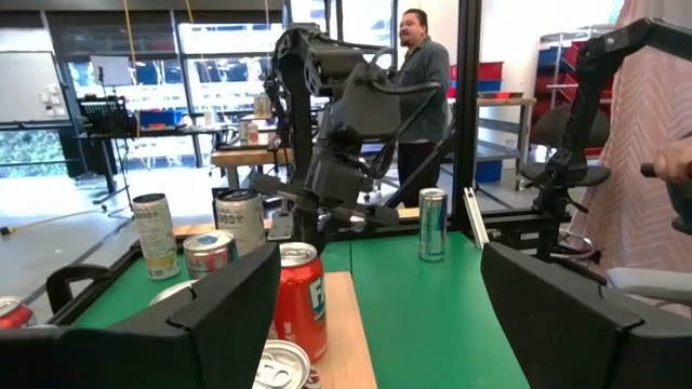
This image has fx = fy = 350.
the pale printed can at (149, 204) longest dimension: 0.16 m
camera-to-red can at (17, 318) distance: 0.36 m
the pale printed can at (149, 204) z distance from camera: 0.61 m
